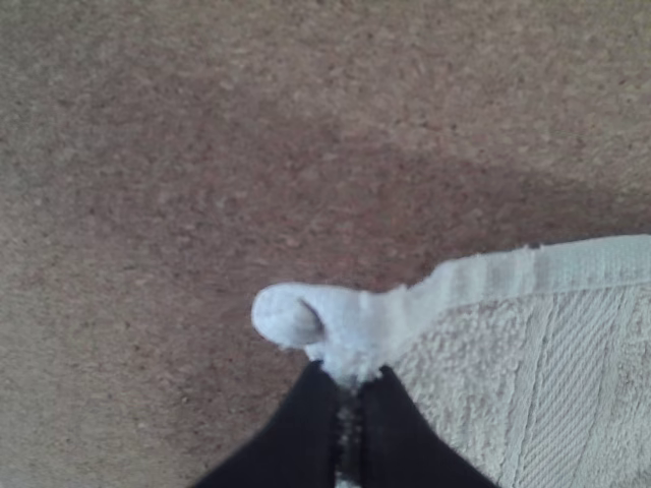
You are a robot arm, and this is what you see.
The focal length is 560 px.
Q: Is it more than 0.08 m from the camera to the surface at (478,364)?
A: Yes.
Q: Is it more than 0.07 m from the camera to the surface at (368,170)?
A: Yes.
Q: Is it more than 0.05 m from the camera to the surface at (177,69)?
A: Yes.
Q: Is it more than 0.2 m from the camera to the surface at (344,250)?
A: No.
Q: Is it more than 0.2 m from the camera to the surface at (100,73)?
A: No.
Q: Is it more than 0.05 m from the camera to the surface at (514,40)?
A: Yes.
